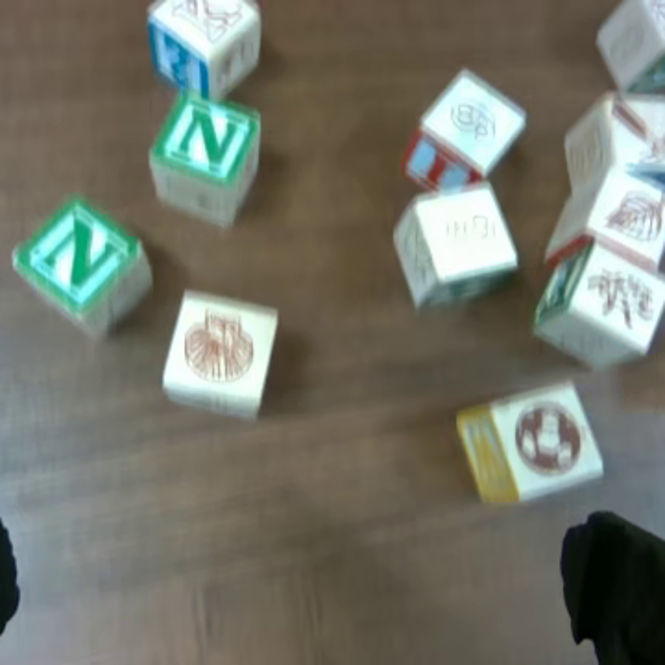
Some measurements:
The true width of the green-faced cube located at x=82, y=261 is 39 mm.
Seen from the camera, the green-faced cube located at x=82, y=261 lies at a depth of 186 mm.
